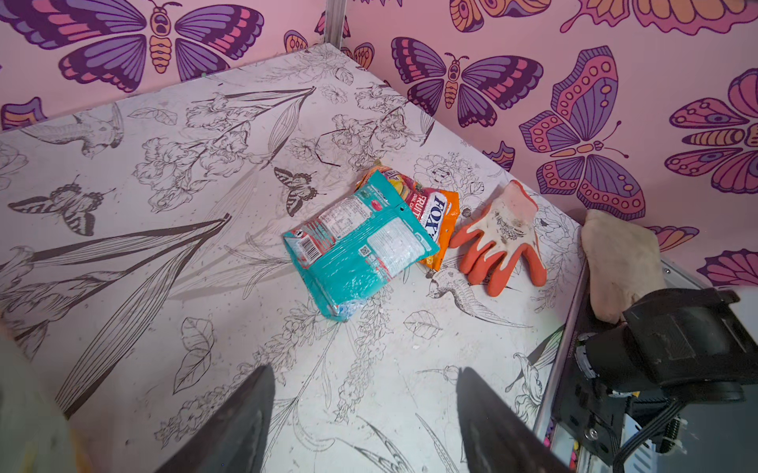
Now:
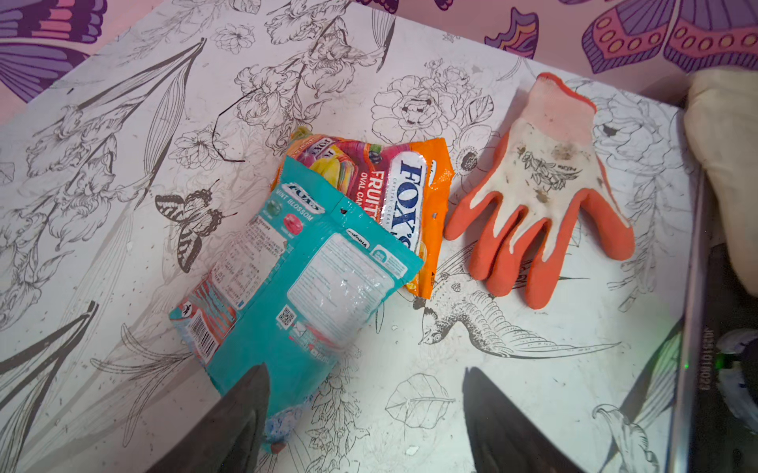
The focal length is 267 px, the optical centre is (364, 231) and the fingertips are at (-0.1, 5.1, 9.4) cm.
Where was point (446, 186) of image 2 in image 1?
[454, 219]
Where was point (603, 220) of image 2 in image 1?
[532, 262]
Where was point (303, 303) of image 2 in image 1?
[376, 246]
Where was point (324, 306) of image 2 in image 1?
[388, 251]
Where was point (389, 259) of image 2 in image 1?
[423, 241]
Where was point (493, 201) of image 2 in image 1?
[477, 234]
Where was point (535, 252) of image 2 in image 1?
[496, 267]
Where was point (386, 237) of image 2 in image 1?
[422, 230]
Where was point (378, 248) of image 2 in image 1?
[417, 234]
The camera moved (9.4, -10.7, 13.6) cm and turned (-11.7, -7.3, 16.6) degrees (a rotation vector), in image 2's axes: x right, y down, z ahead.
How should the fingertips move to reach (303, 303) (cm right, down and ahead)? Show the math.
In image 1: (376, 246)
Lens distortion: small
With the camera's turn undone = (376, 246) rotated by (11.7, 7.3, -16.6) degrees = (406, 182)
Disparity in y = 182 - 303 = -121 px
Pixels from centre = 182 - 231 = -49 px
Depth = (focal length * move down - pixels from centre * move ahead) / disparity = (267 * (-10.7) - (-49) * 13.6) / (-121) = (-2856.9 - (-666.4)) / (-121) = -2190.5 / (-121) = 18.1 cm
Right of the camera: about -4.1 cm
Down from the camera: about 4.6 cm
Offset = (right, down, depth) - fingertips = (-4.1, 4.6, 18.1) - (-0.1, 5.1, 9.4) = (-4.0, -0.5, 8.7) cm
If I closed now, would that point be between the fingertips? no
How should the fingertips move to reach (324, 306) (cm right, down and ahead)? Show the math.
In image 1: (388, 251)
Lens distortion: small
With the camera's turn undone = (388, 251) rotated by (11.7, 7.3, -16.6) degrees = (420, 184)
Disparity in y = 184 - 306 = -122 px
Pixels from centre = 184 - 231 = -47 px
Depth = (focal length * move down - pixels from centre * move ahead) / disparity = (267 * (-10.7) - (-47) * 13.6) / (-122) = (-2856.9 - (-639.2)) / (-122) = -2217.7 / (-122) = 18.2 cm
Right of the camera: about -2.7 cm
Down from the camera: about 4.9 cm
Offset = (right, down, depth) - fingertips = (-2.7, 4.9, 18.2) - (-0.1, 5.1, 9.4) = (-2.6, -0.2, 8.8) cm
If I closed now, would that point be between the fingertips? no
